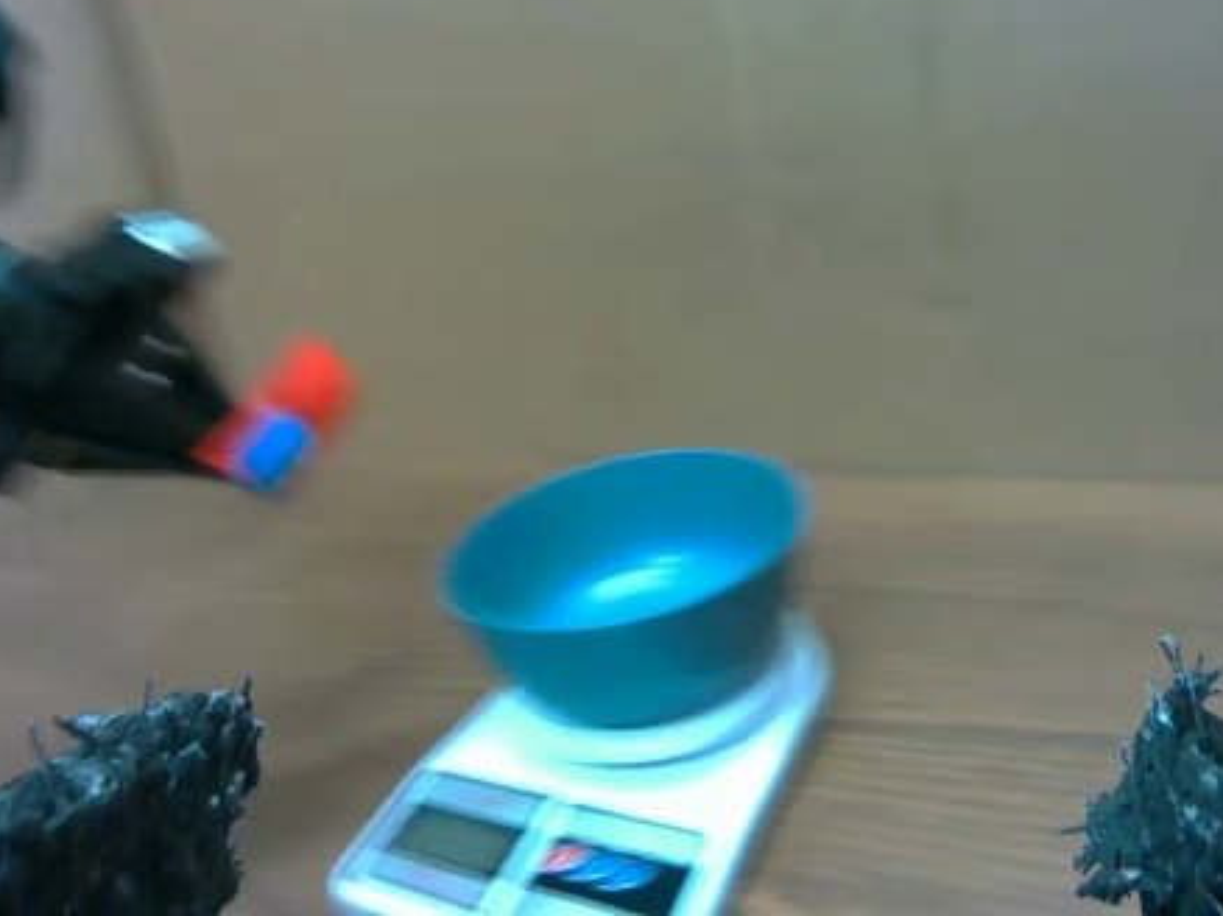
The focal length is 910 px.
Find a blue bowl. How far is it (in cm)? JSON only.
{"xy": [621, 571], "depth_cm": 48.6}
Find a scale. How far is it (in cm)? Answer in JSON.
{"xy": [551, 816], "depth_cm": 36.3}
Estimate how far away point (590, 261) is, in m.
0.726
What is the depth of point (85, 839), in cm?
6.9
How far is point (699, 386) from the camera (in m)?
0.722
